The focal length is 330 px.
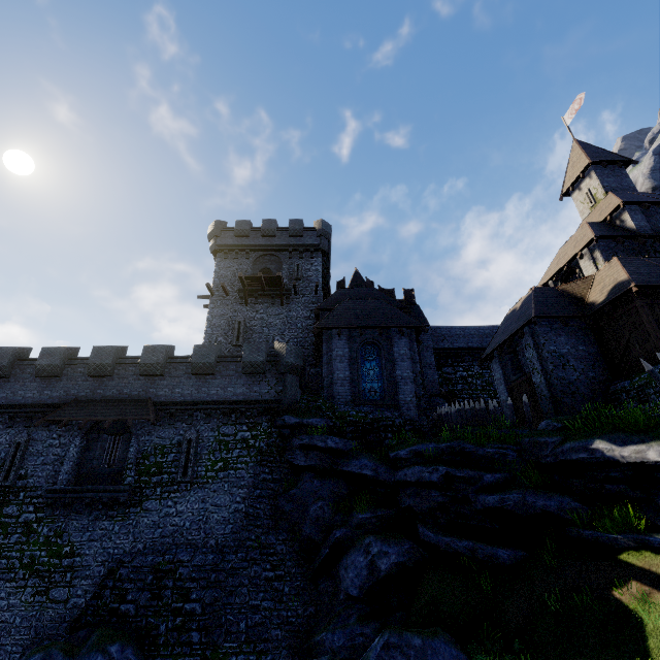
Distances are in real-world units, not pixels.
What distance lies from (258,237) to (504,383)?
78.6 feet

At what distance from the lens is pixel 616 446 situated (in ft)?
32.8

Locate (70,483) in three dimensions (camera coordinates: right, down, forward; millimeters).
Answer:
(-13803, 8150, 17562)

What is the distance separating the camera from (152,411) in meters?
18.0

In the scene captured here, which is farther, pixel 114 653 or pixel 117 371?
pixel 117 371

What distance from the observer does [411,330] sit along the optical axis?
2145cm

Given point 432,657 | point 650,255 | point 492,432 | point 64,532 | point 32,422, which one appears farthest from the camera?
point 650,255

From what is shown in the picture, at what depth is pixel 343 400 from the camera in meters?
19.2

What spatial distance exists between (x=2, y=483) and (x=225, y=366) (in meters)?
12.5

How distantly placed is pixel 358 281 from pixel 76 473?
32596 millimetres

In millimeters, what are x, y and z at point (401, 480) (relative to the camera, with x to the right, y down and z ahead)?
(3092, 6472, 14234)

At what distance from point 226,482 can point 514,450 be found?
14.0m

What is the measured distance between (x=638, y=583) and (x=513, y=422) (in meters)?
7.91

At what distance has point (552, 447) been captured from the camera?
39.2 feet

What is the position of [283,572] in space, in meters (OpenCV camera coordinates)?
(-2.19, 11.32, 15.38)

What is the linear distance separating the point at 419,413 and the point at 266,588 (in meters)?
11.5

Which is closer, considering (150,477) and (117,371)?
(150,477)

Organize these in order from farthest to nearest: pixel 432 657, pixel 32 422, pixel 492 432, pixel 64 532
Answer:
1. pixel 32 422
2. pixel 64 532
3. pixel 492 432
4. pixel 432 657

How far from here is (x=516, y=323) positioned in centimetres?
2055

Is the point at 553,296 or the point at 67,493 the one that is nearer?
the point at 67,493

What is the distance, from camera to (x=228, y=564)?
51.6ft

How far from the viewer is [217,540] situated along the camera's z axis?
16.4 m

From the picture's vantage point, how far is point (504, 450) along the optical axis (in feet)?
42.8
